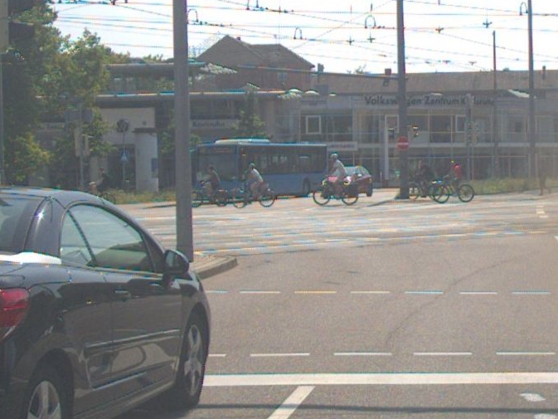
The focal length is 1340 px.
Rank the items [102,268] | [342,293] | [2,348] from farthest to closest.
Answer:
[342,293] → [102,268] → [2,348]

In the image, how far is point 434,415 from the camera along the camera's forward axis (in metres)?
8.44

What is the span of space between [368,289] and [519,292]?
200 centimetres

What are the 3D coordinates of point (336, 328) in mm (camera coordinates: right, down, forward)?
(563, 1105, 13218)

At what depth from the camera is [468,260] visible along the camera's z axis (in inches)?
880

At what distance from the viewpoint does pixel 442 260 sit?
2254cm

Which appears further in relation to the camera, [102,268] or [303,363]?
[303,363]

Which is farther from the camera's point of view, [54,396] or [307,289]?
[307,289]

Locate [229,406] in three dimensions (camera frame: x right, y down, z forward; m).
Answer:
(-0.31, 1.22, 8.86)

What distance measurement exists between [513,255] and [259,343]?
12.3 m

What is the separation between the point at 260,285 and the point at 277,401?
361 inches

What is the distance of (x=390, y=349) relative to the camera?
11.5 meters

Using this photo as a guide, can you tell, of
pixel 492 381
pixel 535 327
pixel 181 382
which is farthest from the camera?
pixel 535 327

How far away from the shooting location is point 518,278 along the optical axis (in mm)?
19272

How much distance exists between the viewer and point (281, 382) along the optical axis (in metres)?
9.86

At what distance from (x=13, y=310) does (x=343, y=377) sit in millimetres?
4330

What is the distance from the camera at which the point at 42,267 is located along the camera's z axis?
21.6 feet

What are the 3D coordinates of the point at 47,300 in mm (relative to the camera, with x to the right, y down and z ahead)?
(-1037, 392, 6269)

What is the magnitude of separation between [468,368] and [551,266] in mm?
11095

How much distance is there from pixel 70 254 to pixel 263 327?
6.98m

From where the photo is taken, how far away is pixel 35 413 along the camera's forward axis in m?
6.15

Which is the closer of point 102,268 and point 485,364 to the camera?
point 102,268

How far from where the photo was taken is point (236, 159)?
67945 millimetres
